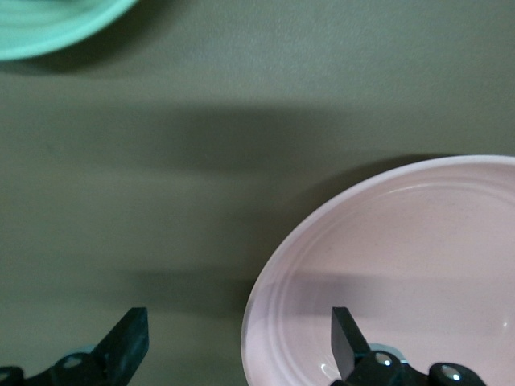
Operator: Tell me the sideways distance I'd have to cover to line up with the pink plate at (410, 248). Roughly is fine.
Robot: right by 9 centimetres
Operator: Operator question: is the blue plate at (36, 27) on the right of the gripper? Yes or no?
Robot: no
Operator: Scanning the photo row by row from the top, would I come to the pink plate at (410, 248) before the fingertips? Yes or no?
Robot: yes
